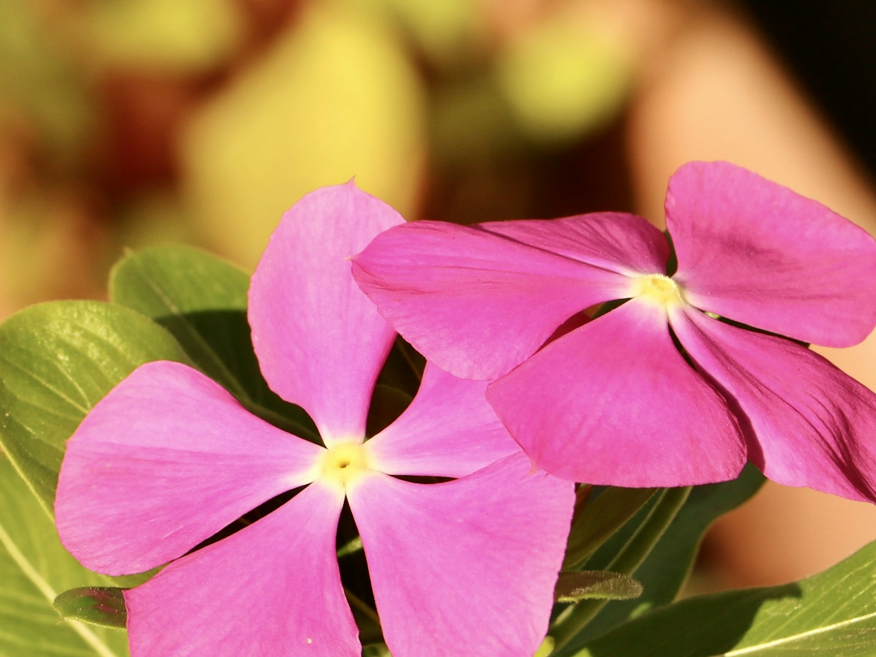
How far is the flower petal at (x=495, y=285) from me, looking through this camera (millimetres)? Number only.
178
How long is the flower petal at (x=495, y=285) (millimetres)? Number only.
22
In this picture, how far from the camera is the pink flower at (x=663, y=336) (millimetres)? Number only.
179
